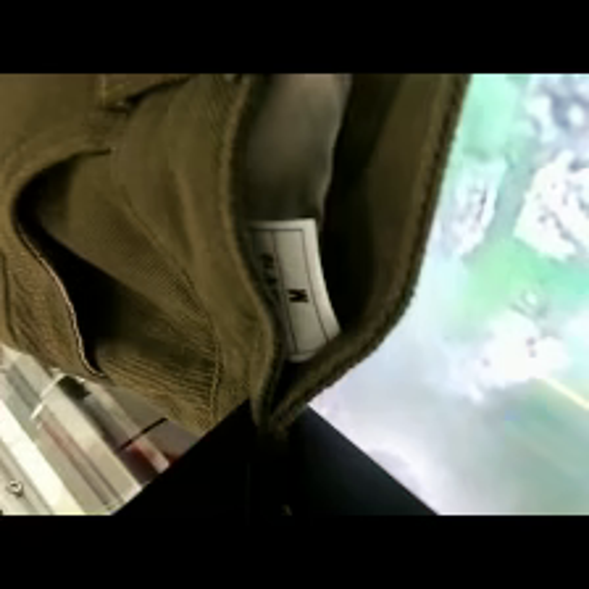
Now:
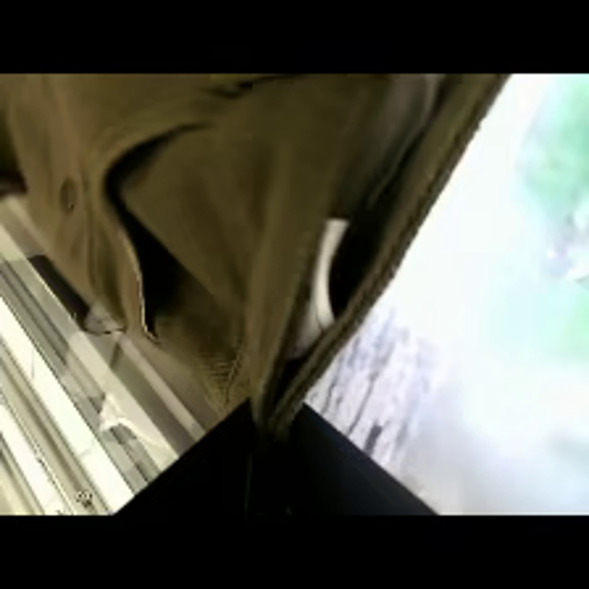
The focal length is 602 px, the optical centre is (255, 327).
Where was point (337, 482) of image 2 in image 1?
on the gripper
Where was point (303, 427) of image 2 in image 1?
on the gripper
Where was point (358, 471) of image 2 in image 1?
on the gripper
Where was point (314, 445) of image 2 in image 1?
on the gripper
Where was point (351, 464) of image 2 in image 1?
on the gripper
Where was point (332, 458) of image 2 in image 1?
on the gripper
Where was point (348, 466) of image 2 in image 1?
on the gripper
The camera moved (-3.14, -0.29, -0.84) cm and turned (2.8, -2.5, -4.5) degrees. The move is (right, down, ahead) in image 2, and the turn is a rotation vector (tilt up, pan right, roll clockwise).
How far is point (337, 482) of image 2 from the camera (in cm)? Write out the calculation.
In image 1: it moves with the camera, so can't triangulate
Depth by eye ≈ 11.5 cm
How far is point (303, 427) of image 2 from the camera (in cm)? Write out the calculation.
In image 1: it moves with the camera, so can't triangulate
Depth by eye ≈ 14.3 cm
